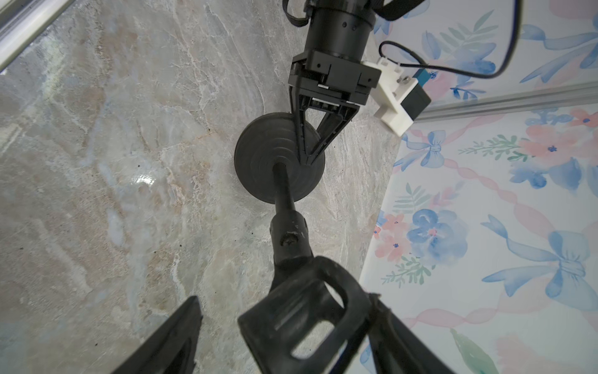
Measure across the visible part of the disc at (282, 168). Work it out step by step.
Physical size ≈ 10.7 cm
Edges: (247, 126), (305, 195)
Size in pixels = √((305 − 247)² + (195 − 126)²) = 90 px
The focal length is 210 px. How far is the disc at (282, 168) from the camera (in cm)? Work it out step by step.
Depth = focal length × physical size / size in pixels = 210 × 10.7 / 90 = 25.0 cm
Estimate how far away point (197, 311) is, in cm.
9.7
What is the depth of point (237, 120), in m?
0.299
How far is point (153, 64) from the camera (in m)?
0.226
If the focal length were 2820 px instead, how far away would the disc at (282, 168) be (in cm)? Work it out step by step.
Depth = focal length × physical size / size in pixels = 2820 × 10.7 / 90 = 335.3 cm
